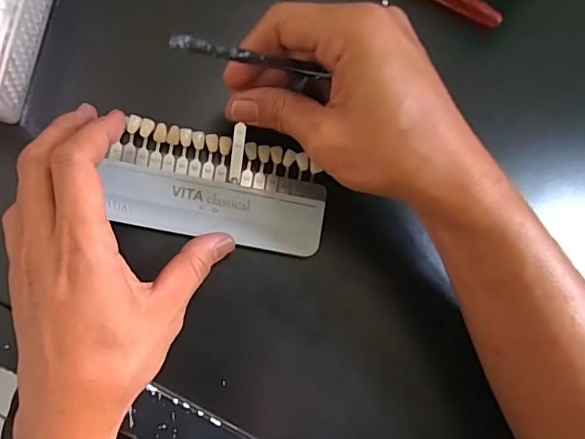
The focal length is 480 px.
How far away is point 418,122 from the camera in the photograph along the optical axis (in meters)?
0.240

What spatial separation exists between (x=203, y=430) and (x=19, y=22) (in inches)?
9.99

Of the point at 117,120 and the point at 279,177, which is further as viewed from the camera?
the point at 279,177

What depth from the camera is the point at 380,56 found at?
233mm

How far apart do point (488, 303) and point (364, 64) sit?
142mm

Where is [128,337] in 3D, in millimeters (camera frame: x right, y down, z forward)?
(-84, 60, 230)

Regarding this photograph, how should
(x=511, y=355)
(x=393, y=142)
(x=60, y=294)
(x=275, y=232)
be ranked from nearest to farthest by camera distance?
(x=60, y=294) → (x=393, y=142) → (x=511, y=355) → (x=275, y=232)

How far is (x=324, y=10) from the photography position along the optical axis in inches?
9.64

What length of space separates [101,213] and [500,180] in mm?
200

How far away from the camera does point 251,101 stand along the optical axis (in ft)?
0.918

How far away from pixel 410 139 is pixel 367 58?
4.3cm

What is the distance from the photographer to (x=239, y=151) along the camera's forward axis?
0.303m

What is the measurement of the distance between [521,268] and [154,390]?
8.45 inches

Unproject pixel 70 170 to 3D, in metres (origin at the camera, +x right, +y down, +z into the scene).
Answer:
(-0.108, -0.023, 0.223)

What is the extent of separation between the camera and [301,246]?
0.309 metres

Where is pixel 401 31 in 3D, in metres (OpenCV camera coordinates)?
(0.051, -0.090, 0.247)

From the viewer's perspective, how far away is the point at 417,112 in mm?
240

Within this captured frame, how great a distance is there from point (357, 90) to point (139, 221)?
15.0 cm

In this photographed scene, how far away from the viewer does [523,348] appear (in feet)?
0.863

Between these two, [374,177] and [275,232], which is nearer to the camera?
[374,177]

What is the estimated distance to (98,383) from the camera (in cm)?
21.9

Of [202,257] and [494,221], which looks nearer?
[494,221]

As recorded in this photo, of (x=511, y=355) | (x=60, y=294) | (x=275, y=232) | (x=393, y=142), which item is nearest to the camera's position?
(x=60, y=294)
